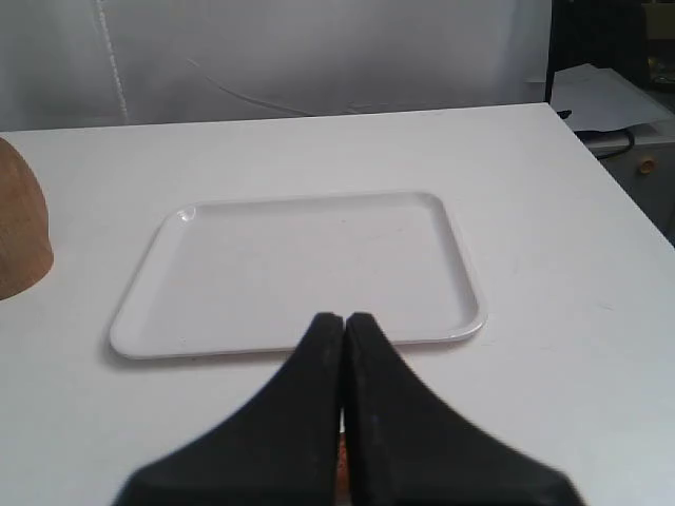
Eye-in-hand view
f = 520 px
required lateral move for the tray at pixel column 307, row 265	Left
